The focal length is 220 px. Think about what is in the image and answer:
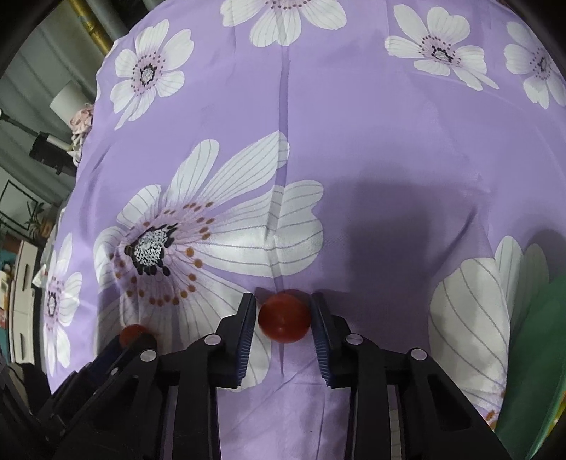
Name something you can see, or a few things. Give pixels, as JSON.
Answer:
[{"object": "green bowl", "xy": [538, 354]}]

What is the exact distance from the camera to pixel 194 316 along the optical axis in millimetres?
138

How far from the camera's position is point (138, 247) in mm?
136

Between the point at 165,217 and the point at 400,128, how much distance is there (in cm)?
20.9

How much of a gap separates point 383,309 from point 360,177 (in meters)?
0.087

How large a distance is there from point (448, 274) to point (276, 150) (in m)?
0.153

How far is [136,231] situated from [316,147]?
0.161 meters

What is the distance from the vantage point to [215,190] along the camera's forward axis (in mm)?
166

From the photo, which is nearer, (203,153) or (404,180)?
(404,180)

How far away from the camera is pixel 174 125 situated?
24.3cm

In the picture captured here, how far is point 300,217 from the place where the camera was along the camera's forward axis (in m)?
0.117

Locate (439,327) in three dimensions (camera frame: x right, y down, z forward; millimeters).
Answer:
(82, 44, 86)

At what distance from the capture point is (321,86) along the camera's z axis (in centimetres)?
19.7

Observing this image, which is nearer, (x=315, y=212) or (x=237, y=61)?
(x=315, y=212)

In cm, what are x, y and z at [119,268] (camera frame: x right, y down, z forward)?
(-13.2, 2.1, 14.0)

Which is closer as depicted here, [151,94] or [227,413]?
[227,413]

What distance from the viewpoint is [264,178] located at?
0.516 feet

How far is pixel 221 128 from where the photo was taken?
20.6 centimetres
